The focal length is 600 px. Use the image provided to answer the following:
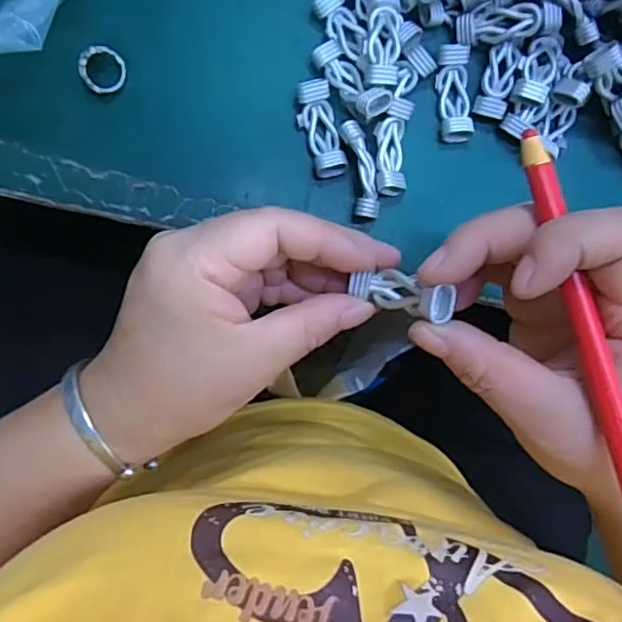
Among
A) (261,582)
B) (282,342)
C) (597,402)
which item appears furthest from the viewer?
(282,342)

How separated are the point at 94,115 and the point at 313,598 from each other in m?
0.225

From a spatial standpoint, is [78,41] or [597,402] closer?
[597,402]

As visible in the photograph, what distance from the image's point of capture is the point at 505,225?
0.670 feet

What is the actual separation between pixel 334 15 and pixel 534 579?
0.249m

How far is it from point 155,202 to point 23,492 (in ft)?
0.449

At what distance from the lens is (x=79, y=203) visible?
0.910 feet

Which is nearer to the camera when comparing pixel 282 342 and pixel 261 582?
pixel 261 582

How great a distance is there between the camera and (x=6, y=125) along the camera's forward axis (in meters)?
0.274

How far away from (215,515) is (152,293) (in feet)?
0.249

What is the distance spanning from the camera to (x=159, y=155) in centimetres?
28.1

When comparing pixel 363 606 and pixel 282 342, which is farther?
pixel 282 342

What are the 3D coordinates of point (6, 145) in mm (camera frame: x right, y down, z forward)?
(-143, -78, 275)

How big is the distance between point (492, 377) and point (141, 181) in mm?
181

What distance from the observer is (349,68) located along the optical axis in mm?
279

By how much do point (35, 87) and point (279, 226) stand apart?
152 millimetres

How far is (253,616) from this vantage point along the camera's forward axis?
16.6 cm

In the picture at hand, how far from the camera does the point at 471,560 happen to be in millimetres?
203

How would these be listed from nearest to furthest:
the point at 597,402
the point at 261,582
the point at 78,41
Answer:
the point at 261,582 → the point at 597,402 → the point at 78,41

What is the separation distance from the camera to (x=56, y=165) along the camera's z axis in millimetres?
276

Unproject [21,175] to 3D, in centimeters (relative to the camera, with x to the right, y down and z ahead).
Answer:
(-13.6, -6.4, 27.5)

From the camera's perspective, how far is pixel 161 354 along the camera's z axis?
0.204m

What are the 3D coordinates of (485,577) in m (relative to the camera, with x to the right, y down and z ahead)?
(0.056, 0.085, 0.197)
